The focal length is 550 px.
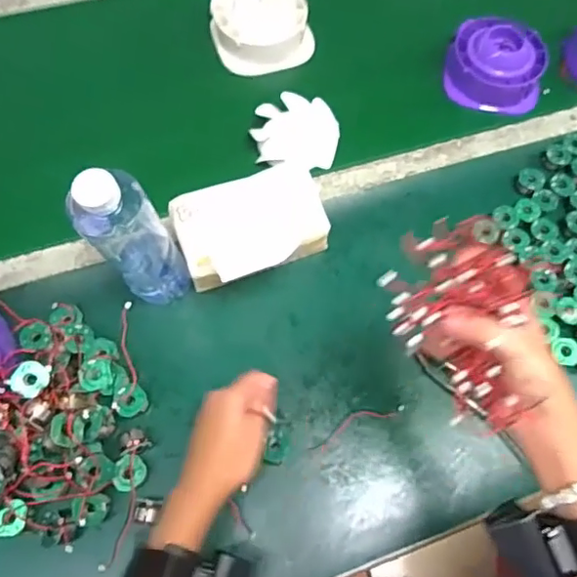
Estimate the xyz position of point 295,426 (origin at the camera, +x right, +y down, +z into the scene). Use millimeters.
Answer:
(10, 145, 592)

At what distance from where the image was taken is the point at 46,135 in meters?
0.983

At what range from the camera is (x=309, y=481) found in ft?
1.869

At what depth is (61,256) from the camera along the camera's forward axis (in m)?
0.675

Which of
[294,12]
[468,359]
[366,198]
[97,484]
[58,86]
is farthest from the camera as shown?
[58,86]

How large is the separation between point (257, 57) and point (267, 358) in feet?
1.400

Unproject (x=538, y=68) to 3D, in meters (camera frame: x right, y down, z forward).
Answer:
(0.356, -0.312, 0.735)

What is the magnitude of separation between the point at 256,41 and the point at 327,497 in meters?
0.591

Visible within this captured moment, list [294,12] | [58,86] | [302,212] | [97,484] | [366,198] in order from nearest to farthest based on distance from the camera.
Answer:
[97,484] < [302,212] < [366,198] < [294,12] < [58,86]

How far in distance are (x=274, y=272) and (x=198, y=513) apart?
29.8 cm

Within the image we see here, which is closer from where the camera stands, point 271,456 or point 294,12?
point 271,456

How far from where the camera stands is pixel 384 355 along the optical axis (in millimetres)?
620

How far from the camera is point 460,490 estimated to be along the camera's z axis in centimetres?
56.9

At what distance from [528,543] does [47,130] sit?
0.956 meters

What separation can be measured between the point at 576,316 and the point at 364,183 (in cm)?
30.3

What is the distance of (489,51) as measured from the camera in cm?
72.9

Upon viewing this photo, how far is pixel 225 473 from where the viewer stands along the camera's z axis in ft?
1.501

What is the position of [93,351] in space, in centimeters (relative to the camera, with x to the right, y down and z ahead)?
(-20.4, 6.6, 60.4)

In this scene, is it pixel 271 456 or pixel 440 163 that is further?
pixel 440 163

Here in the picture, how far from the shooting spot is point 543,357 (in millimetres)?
357

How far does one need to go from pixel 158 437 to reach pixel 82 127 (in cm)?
66.0

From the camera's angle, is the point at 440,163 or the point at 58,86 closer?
the point at 440,163

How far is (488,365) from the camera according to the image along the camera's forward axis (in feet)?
1.145
